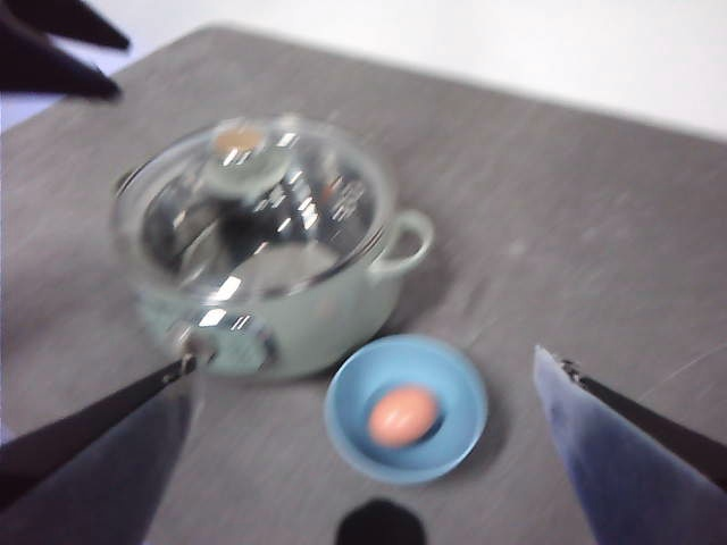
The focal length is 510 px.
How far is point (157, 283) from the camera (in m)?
0.379
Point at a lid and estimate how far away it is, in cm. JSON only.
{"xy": [258, 209], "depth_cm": 53.3}
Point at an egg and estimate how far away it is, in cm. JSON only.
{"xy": [402, 417], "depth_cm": 40.3}
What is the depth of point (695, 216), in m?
0.590
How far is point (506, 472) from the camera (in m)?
0.408
